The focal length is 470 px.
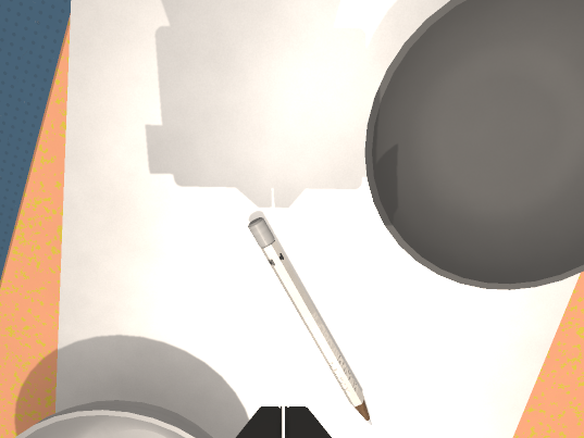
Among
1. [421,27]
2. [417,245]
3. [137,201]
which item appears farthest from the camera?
[137,201]

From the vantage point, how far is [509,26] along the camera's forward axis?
0.205 meters

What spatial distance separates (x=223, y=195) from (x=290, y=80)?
65 mm

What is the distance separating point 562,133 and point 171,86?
7.32 inches

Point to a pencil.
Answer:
(308, 314)

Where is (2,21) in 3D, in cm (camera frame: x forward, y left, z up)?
(102.8, 63.7, 43.5)

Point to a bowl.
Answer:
(508,132)

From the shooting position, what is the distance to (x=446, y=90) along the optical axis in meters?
0.220

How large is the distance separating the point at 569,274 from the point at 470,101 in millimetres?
90

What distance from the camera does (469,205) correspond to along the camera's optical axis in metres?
0.236

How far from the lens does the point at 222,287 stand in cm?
25.5

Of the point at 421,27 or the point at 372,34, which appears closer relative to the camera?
the point at 421,27

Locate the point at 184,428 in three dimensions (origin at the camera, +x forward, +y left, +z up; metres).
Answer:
(0.235, 0.055, -0.106)

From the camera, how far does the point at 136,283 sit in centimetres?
25.5

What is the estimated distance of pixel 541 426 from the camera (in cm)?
27.8

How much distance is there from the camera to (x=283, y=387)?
27.2cm

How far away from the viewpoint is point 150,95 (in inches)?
8.93

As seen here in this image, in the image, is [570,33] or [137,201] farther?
[137,201]

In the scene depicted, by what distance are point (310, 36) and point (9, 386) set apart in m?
0.264
